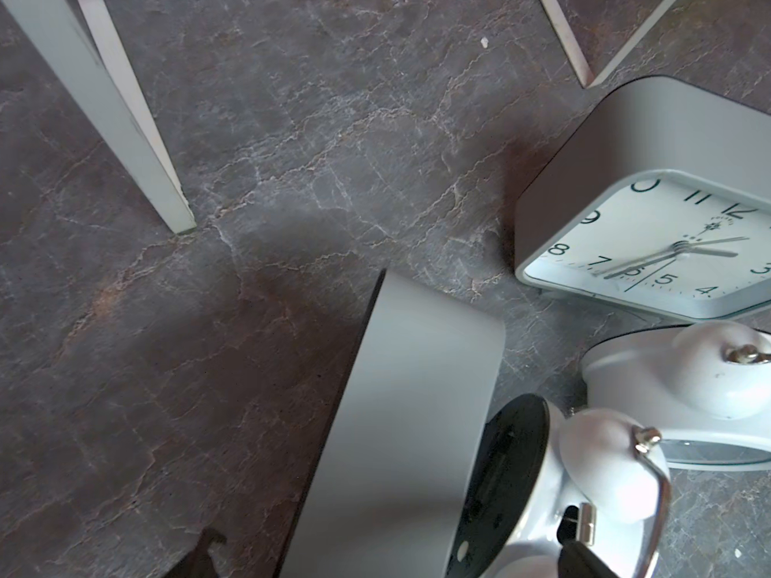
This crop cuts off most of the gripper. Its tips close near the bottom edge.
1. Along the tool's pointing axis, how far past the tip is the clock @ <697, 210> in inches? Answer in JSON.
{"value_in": 4.6}
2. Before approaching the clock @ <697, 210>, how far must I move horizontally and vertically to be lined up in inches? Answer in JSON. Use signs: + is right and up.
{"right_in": 5.4, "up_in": 2.3}
